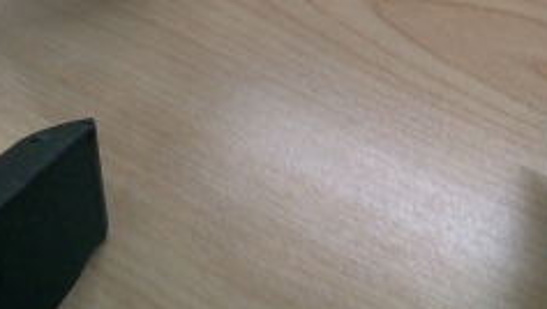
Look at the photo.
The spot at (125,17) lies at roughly 12.0 centimeters from the camera.
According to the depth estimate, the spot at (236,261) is 9.8 centimeters from the camera.
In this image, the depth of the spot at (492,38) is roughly 11.3 centimeters.
